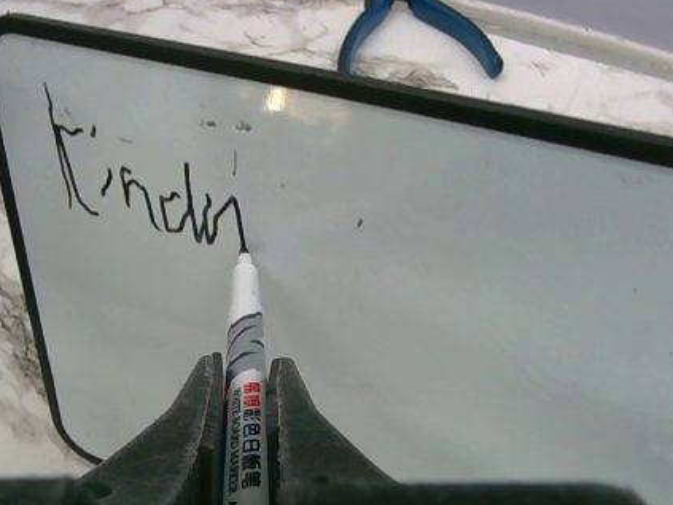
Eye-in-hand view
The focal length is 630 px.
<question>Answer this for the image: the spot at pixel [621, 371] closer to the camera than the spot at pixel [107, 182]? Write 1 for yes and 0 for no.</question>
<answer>1</answer>
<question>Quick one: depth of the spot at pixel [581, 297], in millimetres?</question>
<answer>168</answer>
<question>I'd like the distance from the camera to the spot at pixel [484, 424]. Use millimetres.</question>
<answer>199</answer>
